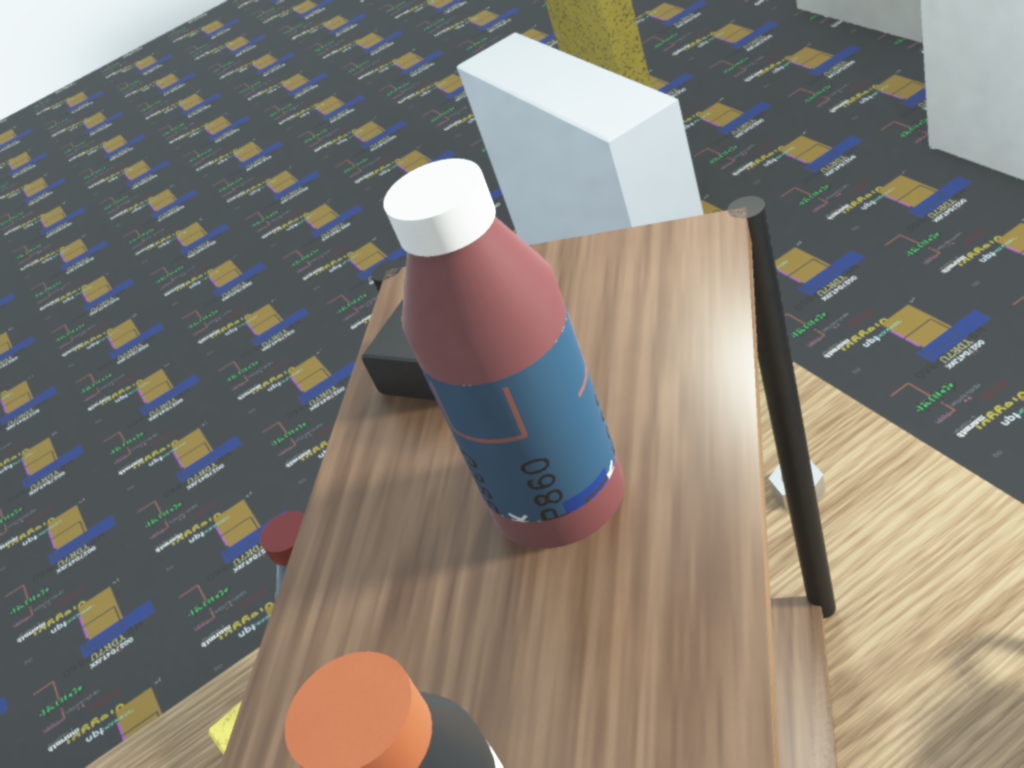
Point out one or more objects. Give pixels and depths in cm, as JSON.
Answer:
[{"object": "bottle", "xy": [502, 360], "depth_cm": 32.7}]

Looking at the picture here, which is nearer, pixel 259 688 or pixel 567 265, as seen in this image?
pixel 259 688

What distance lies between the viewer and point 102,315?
9.751 ft

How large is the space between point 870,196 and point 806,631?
186.0 cm

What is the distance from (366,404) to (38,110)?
14.448ft

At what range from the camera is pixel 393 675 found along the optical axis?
0.243 m

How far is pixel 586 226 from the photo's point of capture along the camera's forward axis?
203.4cm

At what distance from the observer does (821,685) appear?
64.5cm

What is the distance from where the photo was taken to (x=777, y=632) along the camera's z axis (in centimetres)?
67.9

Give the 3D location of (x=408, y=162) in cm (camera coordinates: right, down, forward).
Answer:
(-29.4, -62.8, 308.6)

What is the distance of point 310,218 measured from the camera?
3.019 metres

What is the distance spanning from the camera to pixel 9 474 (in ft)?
8.378

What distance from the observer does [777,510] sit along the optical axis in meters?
0.765

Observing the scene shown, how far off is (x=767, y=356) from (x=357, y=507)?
232 mm

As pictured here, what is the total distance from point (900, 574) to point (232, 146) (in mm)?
3181

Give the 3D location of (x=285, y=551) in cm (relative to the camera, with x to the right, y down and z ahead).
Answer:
(-12.9, 9.5, 61.9)

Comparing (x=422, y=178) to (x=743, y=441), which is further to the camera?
(x=743, y=441)

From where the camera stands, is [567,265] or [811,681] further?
[811,681]
